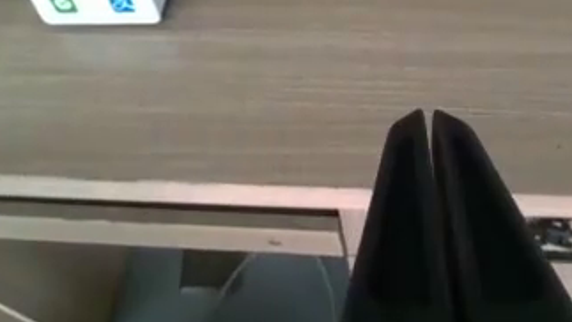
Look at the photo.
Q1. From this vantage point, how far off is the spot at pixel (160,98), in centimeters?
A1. The spot at pixel (160,98) sits about 44.3 cm away.

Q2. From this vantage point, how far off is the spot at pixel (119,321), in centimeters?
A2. Maybe 110.7 cm.

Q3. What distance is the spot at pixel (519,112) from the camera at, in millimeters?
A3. Depth: 396 mm.

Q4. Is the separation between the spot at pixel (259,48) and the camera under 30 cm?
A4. no

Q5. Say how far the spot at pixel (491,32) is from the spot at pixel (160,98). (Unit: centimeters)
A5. Around 25.7 cm, point to point.

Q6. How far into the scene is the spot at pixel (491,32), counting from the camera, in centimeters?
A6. I'd say 43.7 cm.

